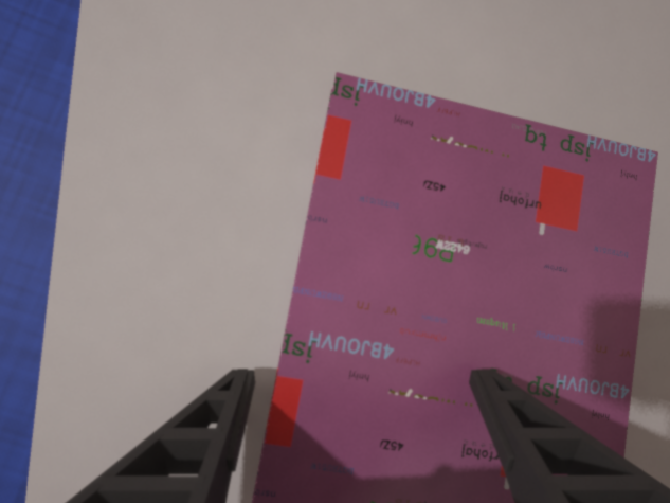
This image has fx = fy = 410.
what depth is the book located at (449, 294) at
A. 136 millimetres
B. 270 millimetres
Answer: A
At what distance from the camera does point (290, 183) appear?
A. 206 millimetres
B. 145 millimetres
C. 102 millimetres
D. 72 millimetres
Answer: B
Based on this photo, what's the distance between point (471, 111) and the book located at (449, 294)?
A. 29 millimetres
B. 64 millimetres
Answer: B
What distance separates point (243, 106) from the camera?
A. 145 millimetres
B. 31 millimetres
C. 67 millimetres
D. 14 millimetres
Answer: A
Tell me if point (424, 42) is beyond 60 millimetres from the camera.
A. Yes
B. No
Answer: A
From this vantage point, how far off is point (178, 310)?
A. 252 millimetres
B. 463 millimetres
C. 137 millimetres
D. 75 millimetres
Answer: C
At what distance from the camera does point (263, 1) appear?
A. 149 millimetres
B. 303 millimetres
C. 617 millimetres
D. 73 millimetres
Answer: A
